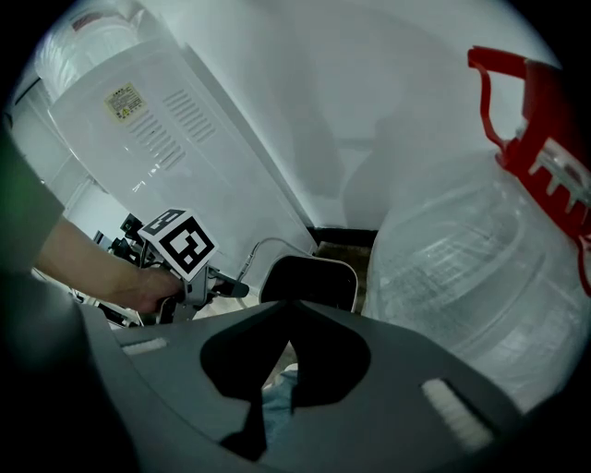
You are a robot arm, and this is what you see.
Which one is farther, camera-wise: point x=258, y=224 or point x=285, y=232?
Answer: Point x=285, y=232.
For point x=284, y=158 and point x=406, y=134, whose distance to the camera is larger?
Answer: Point x=284, y=158.
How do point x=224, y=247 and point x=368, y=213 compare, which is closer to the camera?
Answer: Point x=224, y=247.
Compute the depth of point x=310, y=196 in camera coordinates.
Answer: 0.411m.
